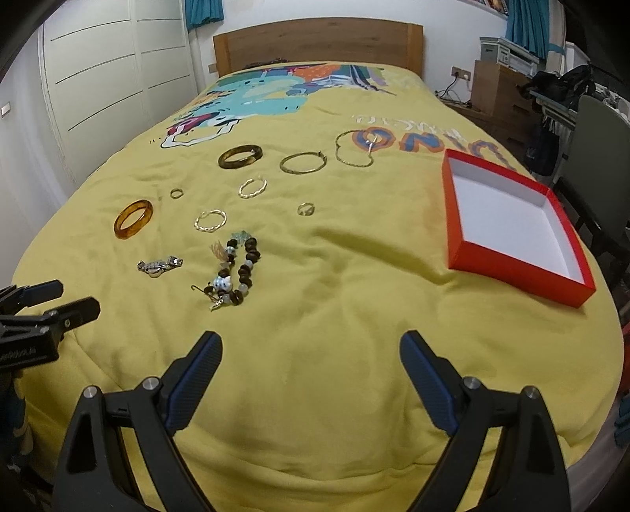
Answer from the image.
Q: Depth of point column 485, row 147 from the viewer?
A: 407 millimetres
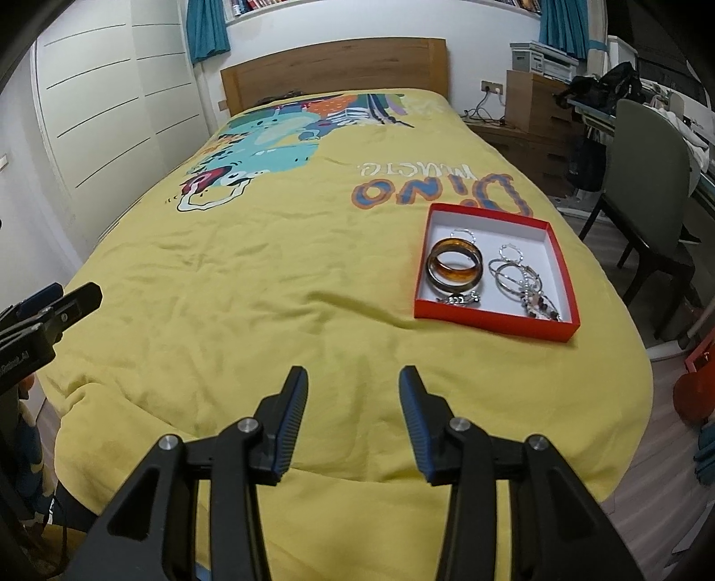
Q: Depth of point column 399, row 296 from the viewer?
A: 330 millimetres
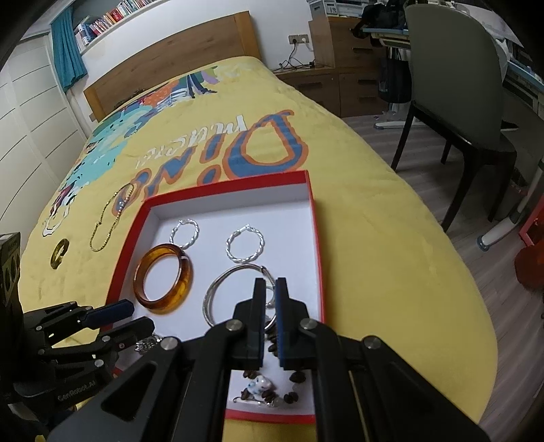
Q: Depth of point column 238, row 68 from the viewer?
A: 950 millimetres
